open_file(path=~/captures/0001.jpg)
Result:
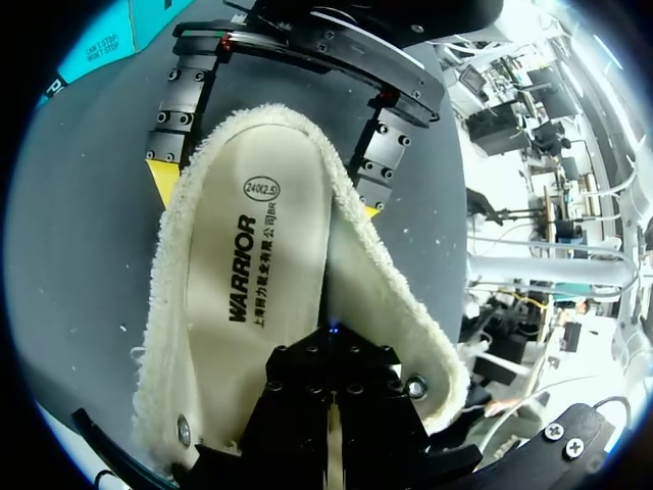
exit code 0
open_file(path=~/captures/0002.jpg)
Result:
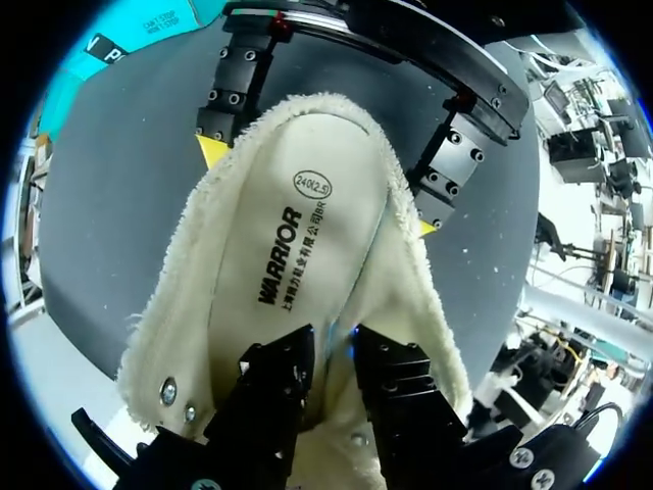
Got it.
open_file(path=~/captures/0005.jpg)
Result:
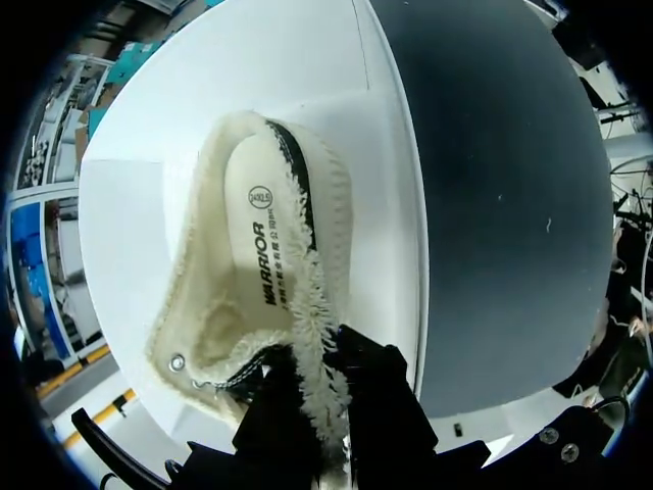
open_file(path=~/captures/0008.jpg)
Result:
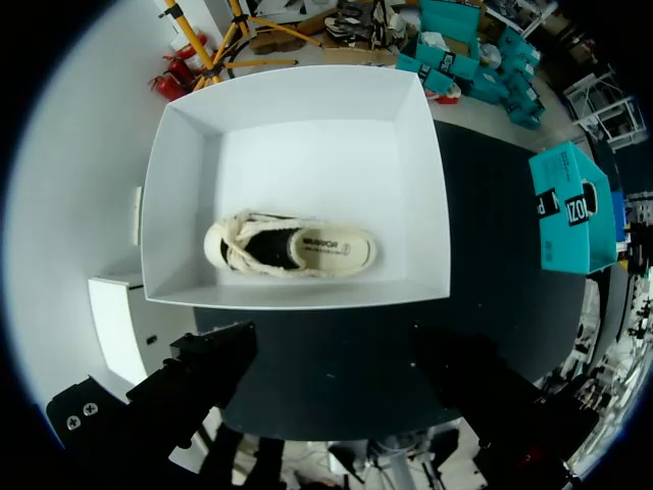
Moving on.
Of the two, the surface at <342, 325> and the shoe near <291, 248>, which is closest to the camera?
The shoe near <291, 248>
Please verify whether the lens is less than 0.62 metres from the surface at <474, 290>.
Yes
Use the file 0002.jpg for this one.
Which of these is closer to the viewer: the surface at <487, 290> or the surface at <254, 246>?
The surface at <254, 246>
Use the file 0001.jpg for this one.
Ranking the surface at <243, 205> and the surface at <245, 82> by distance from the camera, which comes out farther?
The surface at <245, 82>
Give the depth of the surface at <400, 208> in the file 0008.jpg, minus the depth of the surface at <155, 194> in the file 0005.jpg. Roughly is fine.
0.13 metres
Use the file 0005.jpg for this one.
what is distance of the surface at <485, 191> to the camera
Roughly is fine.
Around 0.15 metres
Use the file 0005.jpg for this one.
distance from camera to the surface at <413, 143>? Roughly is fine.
Around 0.16 metres
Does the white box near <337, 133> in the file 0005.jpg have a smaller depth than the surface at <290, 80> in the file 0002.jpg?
No
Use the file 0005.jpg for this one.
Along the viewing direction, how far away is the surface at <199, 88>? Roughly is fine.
Around 0.19 metres
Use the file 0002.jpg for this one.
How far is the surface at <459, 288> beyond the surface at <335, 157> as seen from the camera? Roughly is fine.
Around 0.04 metres
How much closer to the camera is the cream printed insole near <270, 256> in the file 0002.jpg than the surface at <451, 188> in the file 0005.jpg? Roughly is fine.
0.06 metres
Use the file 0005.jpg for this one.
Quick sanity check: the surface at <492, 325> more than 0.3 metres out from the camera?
No
